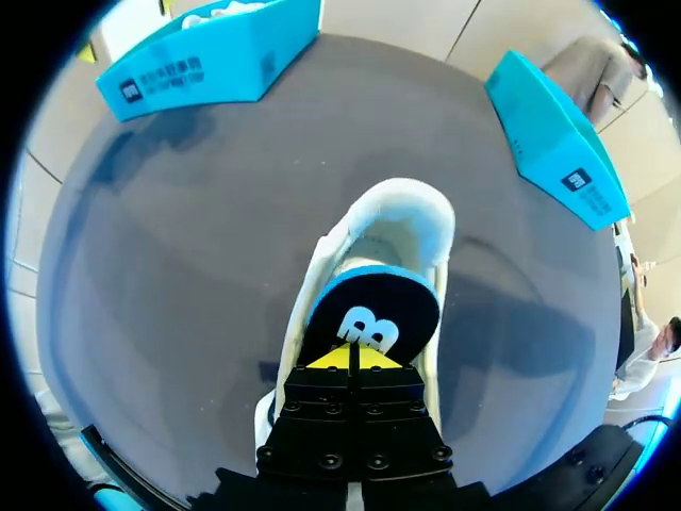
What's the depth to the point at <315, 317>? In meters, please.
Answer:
roughly 0.091 meters
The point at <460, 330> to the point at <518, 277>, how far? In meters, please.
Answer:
roughly 0.116 meters
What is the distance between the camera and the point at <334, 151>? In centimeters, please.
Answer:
roughly 22.1 centimeters
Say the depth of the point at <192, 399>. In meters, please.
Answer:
roughly 0.140 meters
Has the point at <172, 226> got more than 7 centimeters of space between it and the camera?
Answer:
yes
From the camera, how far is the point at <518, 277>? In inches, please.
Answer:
roughly 9.0 inches
